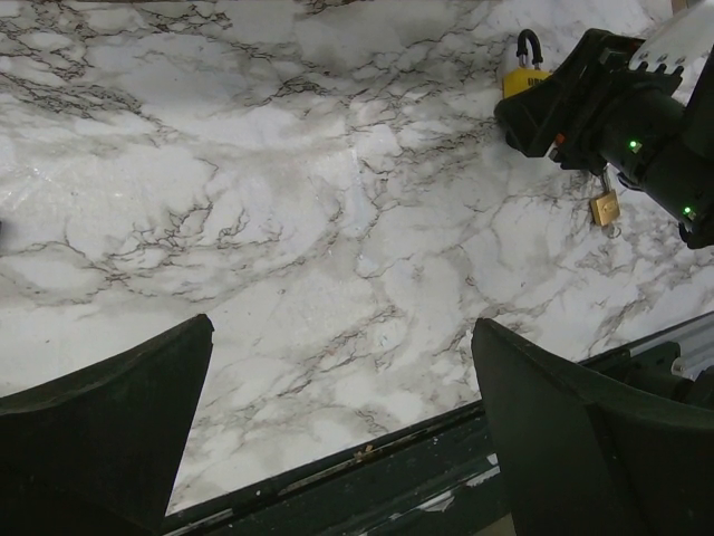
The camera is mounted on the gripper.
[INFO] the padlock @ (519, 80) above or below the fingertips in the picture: above
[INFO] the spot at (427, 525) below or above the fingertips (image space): below
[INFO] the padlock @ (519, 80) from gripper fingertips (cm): 36.3
